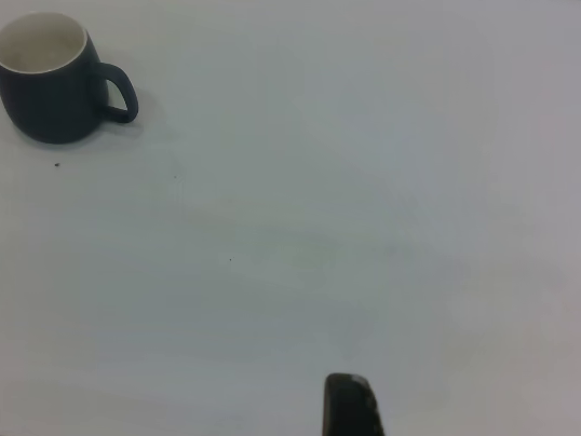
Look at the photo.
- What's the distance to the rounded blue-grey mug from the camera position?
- 54.2 cm
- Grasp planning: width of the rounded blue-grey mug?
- 9.1 cm
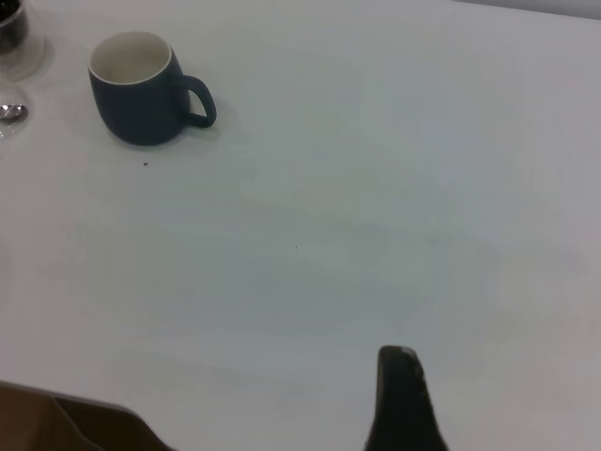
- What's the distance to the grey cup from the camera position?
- 53.7 cm
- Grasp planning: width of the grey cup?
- 9.1 cm
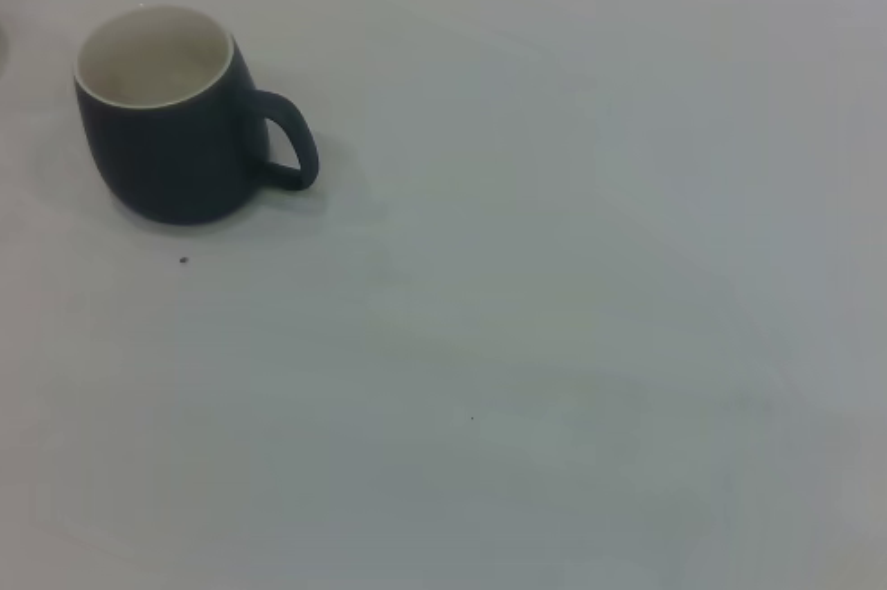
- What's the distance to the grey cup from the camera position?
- 53.8 cm
